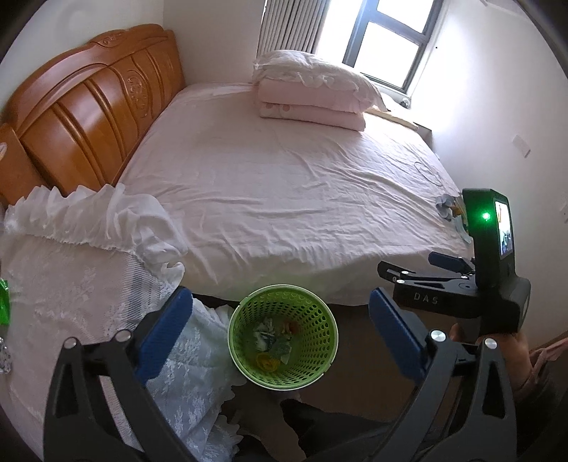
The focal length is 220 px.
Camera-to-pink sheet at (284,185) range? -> roughly 0.792 m
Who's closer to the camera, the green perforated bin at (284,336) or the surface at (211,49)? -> the green perforated bin at (284,336)
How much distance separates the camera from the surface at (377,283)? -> roughly 0.697 m
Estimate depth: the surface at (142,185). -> roughly 0.681 m
